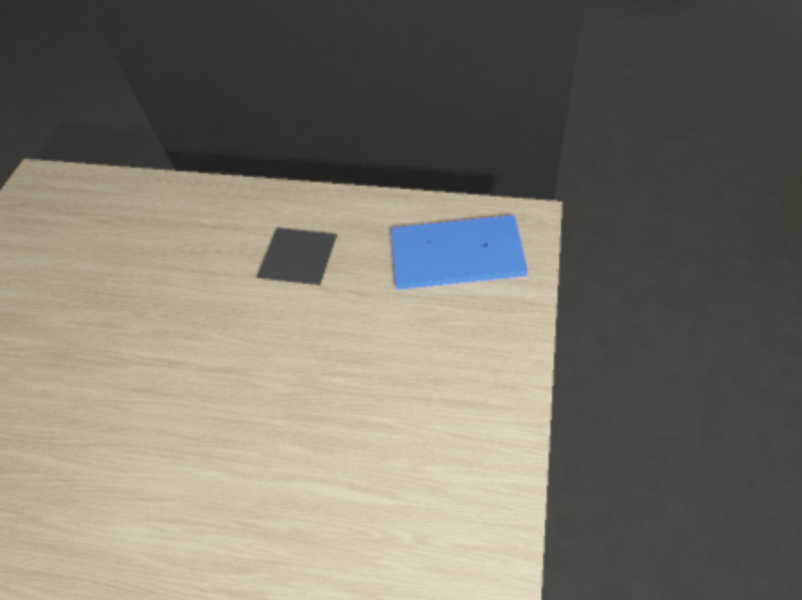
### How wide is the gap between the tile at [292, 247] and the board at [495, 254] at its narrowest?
85mm

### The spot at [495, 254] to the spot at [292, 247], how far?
310mm

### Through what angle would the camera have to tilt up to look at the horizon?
54°

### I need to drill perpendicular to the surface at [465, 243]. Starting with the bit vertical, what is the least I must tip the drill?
0°

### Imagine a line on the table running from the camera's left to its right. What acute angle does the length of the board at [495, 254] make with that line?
4°

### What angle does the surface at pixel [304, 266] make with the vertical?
90°

